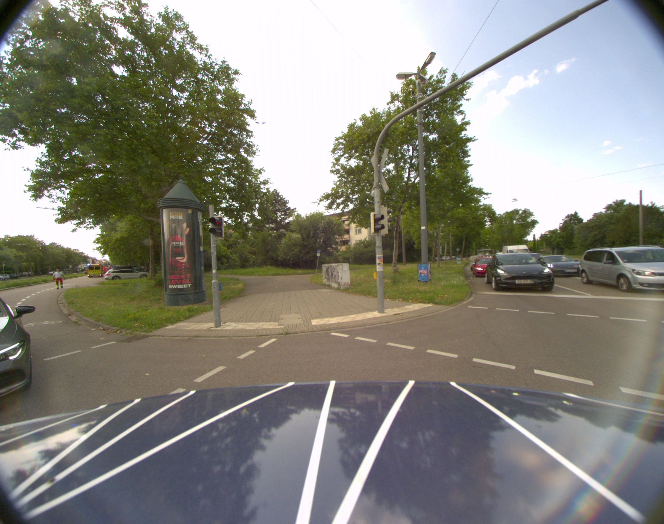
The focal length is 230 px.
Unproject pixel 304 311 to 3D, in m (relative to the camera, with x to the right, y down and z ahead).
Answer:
(-1.03, 1.67, 8.28)

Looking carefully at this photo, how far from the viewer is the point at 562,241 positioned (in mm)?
69758

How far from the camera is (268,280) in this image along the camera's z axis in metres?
21.8

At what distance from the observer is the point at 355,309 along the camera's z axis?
823 cm

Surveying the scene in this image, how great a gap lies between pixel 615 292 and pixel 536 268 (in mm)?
2793

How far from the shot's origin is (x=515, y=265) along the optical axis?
1060 cm

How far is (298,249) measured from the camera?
31.7 meters

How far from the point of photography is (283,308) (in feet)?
29.6

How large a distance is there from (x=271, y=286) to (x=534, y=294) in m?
14.7

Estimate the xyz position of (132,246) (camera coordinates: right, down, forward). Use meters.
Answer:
(-28.43, -2.58, 33.04)

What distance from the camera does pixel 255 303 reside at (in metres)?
10.6

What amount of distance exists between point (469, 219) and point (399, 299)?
115 feet

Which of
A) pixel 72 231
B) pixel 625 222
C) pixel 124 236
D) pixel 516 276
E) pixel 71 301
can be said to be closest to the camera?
pixel 516 276

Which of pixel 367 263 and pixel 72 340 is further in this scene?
pixel 367 263

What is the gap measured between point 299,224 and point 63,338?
2554 centimetres

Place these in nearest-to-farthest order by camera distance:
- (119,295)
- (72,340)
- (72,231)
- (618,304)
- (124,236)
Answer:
(72,340) → (618,304) → (119,295) → (72,231) → (124,236)

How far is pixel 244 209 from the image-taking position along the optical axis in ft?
52.4

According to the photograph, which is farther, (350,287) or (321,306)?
(350,287)

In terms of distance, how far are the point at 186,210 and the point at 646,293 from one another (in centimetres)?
1665

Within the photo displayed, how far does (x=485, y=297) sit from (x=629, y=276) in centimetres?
440

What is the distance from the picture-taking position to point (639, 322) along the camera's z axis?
5329 mm

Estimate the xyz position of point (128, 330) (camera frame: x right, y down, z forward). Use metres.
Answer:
(-5.51, 1.78, 6.29)

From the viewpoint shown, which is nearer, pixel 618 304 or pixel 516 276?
pixel 618 304
